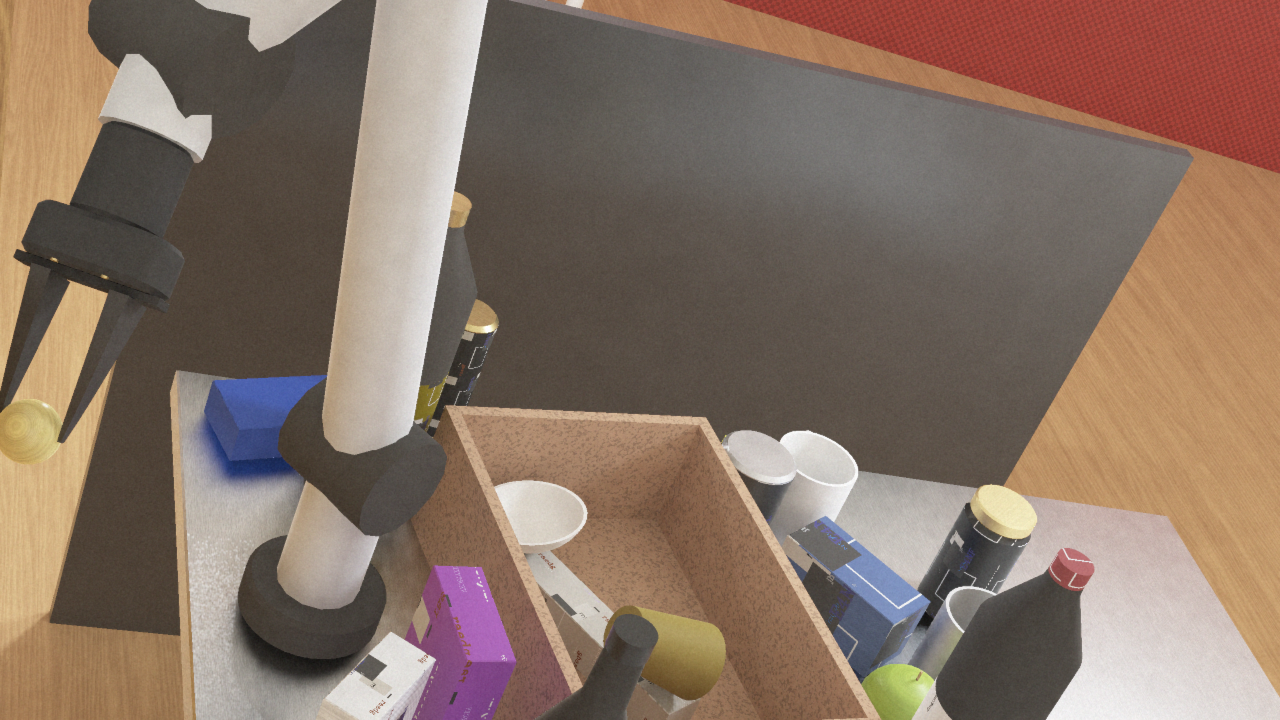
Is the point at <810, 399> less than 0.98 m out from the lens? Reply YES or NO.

NO

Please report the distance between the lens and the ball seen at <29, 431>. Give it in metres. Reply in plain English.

1.18 m.

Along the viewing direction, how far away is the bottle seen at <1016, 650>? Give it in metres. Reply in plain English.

The camera is 1.48 m from the bottle seen at <1016, 650>.

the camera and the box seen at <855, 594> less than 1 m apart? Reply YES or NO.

NO

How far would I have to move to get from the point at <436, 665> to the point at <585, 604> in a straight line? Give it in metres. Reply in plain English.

About 0.28 m, straight-line.

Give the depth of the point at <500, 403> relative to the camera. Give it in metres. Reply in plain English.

I'd say 2.28 m.

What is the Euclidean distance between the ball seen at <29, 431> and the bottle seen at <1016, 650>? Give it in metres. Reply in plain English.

Approximately 0.74 m.

